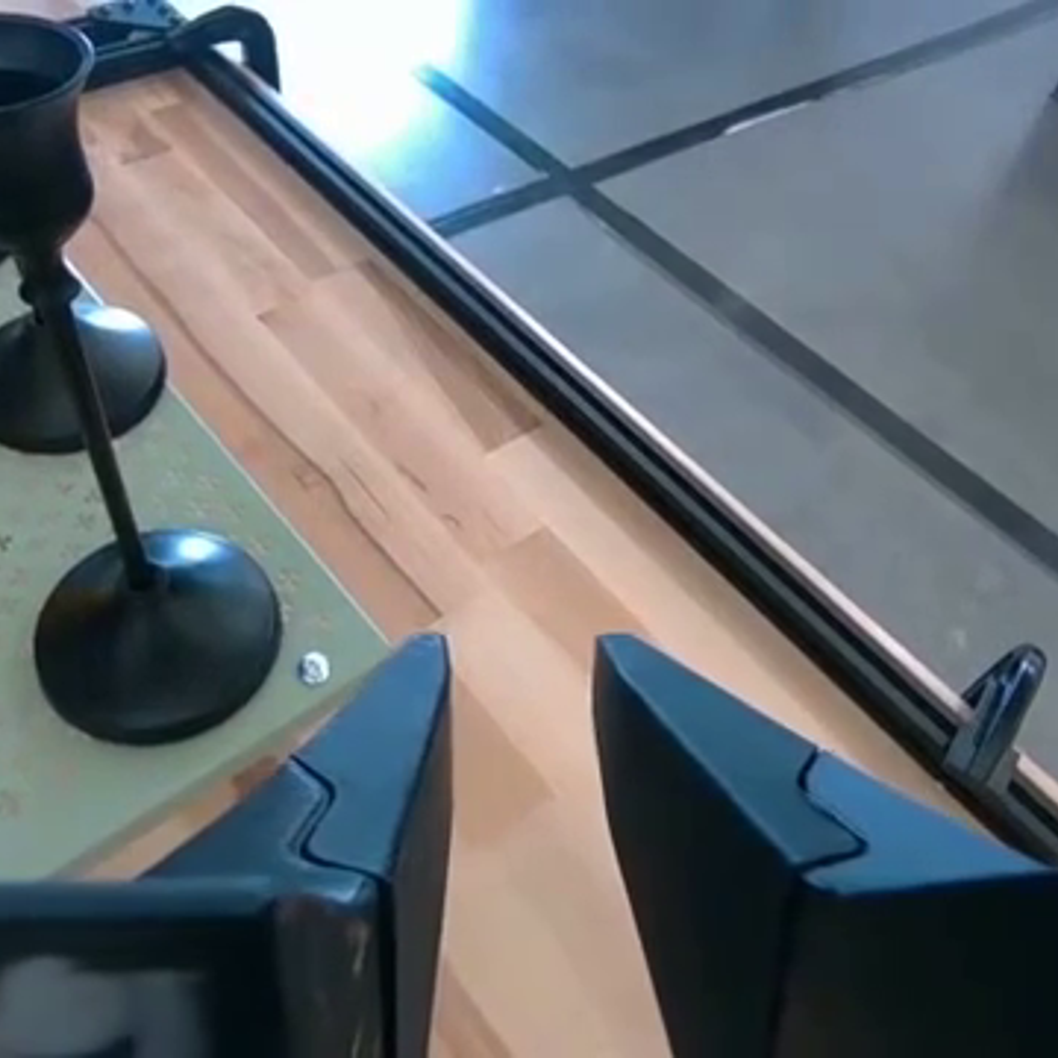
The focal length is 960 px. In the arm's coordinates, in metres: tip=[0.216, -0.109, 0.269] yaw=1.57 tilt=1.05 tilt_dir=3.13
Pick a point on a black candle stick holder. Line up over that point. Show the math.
Black candle stick holder: at (157, 621)
Where the gripper would land: (487, 1007)
Offset right in the picture: about -0.086 m
Offset up in the picture: about 0.086 m
Picture right, in the arm's axes = (cos(yaw), sin(yaw)) = (cos(1.57), sin(1.57)) = (0.001, 1.000)
Picture up, in the arm's axes = (-sin(yaw), cos(yaw)) = (-1.000, 0.001)
Move = offset right * picture right + offset up * picture up = -0.086 * (0.001, 1.000) + 0.086 * (-1.000, 0.001) = (-0.086, -0.086) m
Target = tip + move = (0.216, -0.109) + (-0.086, -0.086) = (0.130, -0.195) m
Distance to move = sqrt((-0.086)^2 + (-0.086)^2) = 0.122 m
Lined up before moving (within 0.02 m)? 0.122 >= 0.02, so no
